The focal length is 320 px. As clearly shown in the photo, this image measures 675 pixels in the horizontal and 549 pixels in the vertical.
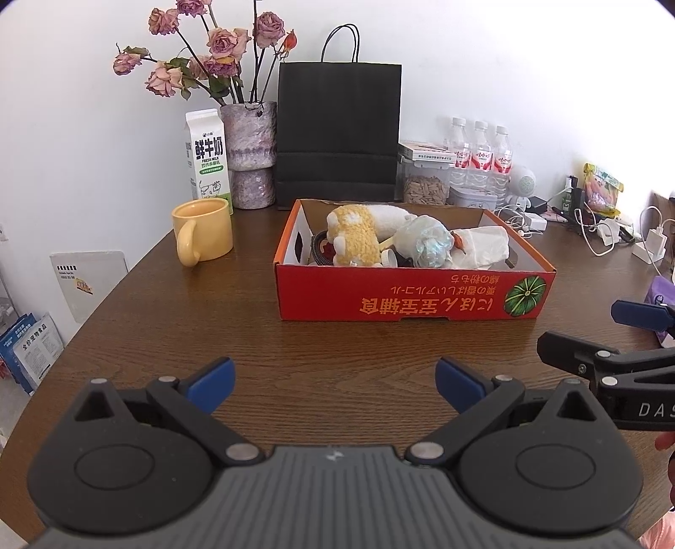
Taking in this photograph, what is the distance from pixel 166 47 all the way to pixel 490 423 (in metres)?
0.93

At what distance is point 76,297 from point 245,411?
118.0 centimetres

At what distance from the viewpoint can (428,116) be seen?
26.09 inches

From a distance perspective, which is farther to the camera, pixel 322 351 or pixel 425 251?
pixel 425 251

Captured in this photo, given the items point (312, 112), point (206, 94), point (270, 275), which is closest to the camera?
point (270, 275)

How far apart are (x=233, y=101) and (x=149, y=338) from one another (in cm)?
49.2

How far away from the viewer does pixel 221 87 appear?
1.732 ft

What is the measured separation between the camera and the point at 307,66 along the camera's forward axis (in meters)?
0.53

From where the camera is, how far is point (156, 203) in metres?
0.77

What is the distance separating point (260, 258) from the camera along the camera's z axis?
0.47 meters

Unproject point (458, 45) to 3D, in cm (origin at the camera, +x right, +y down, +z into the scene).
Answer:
(29.9, -57.5, 56.1)

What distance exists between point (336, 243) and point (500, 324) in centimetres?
22.0

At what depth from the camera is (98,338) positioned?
0.976ft

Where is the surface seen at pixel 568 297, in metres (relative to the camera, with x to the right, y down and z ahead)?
(0.361, 0.024, 0.390)

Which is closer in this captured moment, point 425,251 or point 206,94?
point 425,251

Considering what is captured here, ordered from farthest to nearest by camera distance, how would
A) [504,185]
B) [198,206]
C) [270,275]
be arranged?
[504,185]
[198,206]
[270,275]

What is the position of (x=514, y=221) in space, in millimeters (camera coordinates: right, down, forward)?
(422, -145, 650)

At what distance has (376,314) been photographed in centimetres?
33.7

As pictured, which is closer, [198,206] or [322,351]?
[322,351]

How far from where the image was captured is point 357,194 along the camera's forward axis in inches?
25.75

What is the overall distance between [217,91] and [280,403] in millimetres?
604

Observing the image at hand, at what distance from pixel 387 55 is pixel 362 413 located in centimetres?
73.0

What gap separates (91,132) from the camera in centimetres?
64.6
